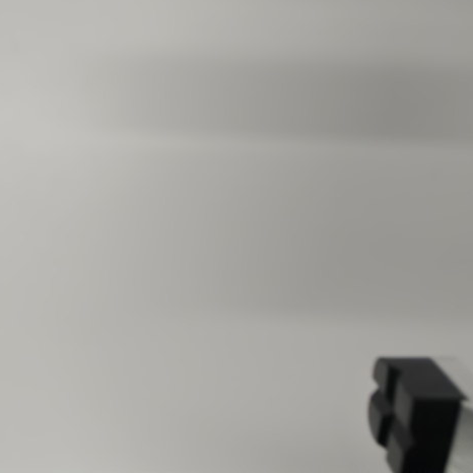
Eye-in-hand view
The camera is 0.362 m above the table.
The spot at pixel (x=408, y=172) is 0.000 m above the table.
